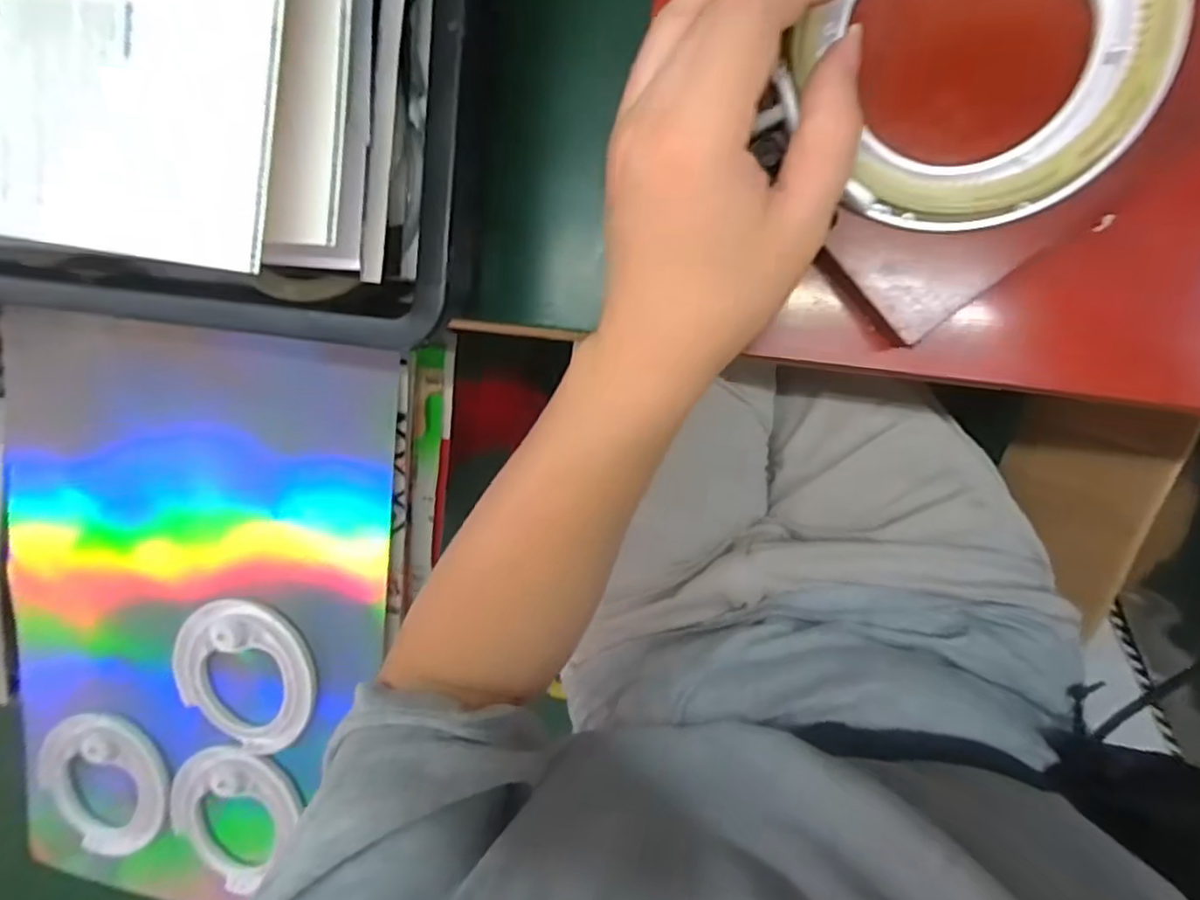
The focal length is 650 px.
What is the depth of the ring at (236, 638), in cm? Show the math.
Opposite edges: (246, 599), (246, 748)
True size ≈ 12.5 cm
Size in pixels = 748 - 599 = 149 px
Depth = focal length · true size / size in pixels = 650 · 12.5 / 149 = 54.5 cm
